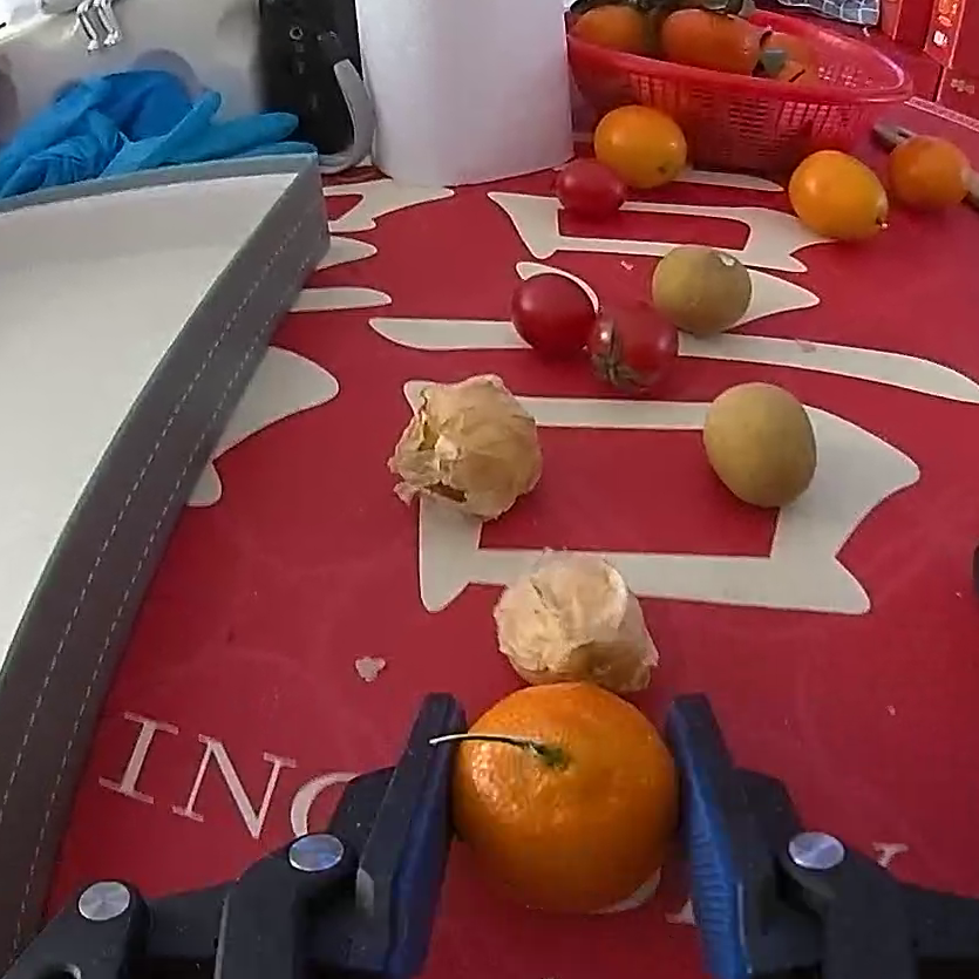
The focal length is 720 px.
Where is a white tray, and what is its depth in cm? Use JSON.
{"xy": [49, 405], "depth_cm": 18.0}
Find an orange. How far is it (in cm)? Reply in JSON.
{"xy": [564, 811], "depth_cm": 9.0}
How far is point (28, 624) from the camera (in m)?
0.100
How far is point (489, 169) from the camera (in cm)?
25.5
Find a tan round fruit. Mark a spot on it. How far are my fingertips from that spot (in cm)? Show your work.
Where the fingertips would meet: at (562, 723), depth ≈ 13.1 cm
Tan round fruit: at (759, 436), depth ≈ 14.8 cm
Ahead = object depth - fingertip depth = 14.8 - 13.1 = 1.7 cm
Right of the fingertips ≈ 4.2 cm
Down from the fingertips ≈ -5.6 cm
Straight-line distance = sqrt(ahead^2 + right^2 + down^2) = sqrt(1.7^2 + 4.2^2 + (-5.6)^2) = 7.2 cm
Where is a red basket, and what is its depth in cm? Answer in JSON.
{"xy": [740, 123], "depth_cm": 24.2}
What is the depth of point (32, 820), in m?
0.099
